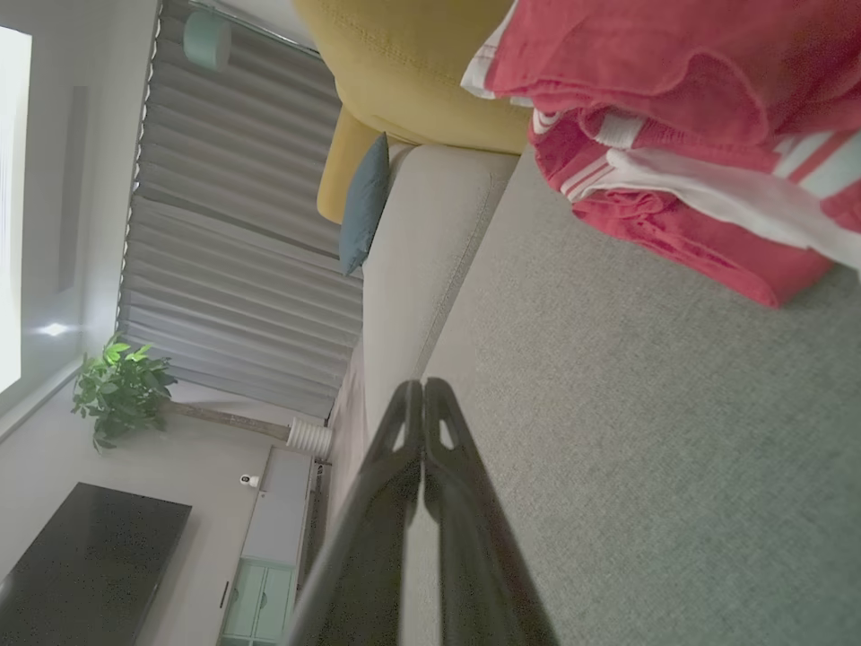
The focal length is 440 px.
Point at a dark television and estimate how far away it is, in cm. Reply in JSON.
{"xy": [73, 597], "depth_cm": 218.2}
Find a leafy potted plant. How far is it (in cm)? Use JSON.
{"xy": [125, 379], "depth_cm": 325.8}
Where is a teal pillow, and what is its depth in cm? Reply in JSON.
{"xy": [368, 191], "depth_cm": 168.5}
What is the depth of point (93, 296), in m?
3.75
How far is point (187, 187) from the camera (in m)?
3.47
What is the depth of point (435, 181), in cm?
88.9
